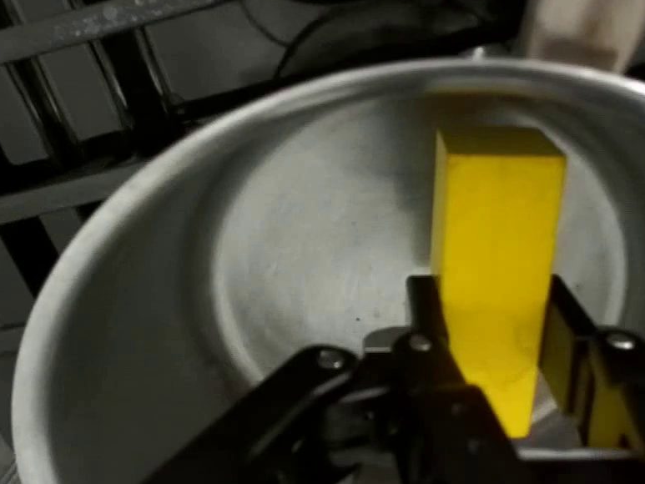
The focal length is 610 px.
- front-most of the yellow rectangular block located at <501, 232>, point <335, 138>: the yellow rectangular block located at <501, 232>
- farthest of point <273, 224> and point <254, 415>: point <273, 224>
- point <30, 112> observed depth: 239 mm
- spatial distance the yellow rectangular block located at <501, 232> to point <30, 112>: 184 mm
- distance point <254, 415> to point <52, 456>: 79 mm
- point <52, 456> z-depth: 156 mm
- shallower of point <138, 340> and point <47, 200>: point <138, 340>
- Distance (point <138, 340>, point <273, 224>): 59 mm
